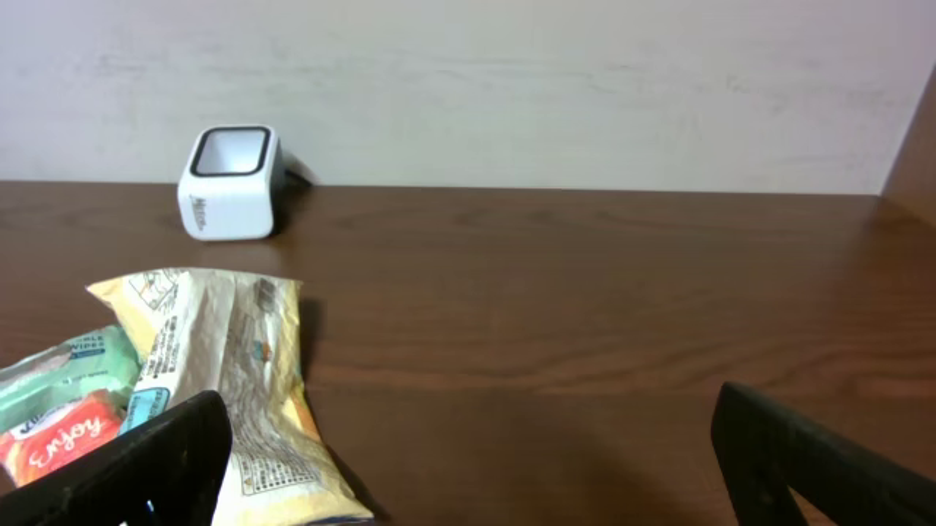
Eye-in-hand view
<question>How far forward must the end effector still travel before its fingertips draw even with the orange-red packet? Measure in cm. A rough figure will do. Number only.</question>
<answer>11</answer>
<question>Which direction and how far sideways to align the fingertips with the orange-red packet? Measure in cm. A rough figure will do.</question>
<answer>19 to the left</answer>
